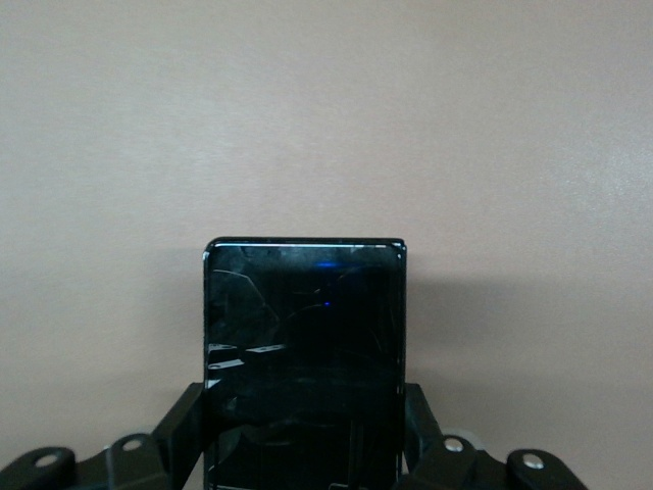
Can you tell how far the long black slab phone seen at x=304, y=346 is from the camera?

5.2 in

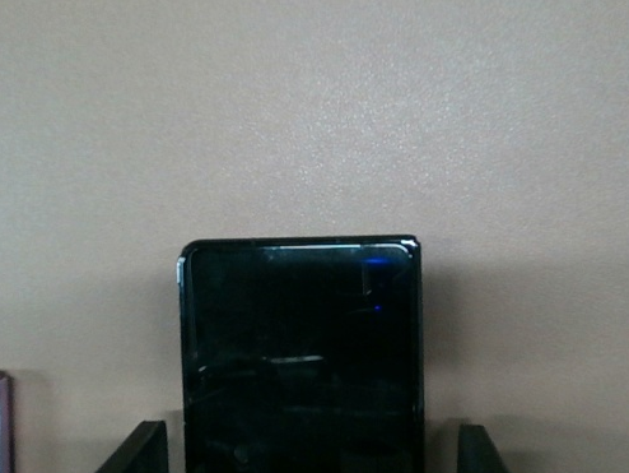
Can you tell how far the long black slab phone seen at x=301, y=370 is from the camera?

5.3 in

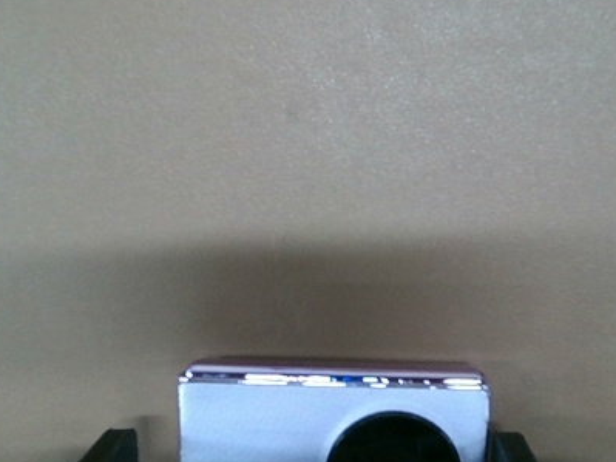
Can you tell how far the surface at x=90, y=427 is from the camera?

6.3 in

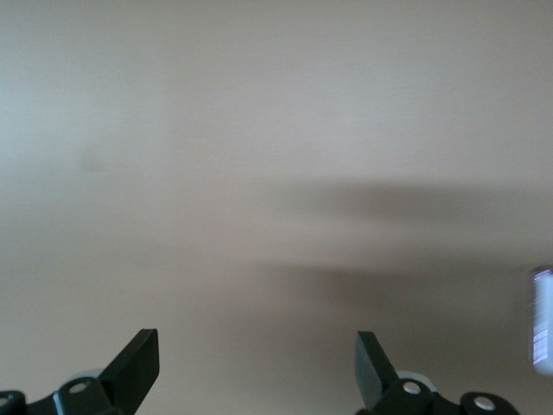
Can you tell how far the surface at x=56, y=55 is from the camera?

14.0 in

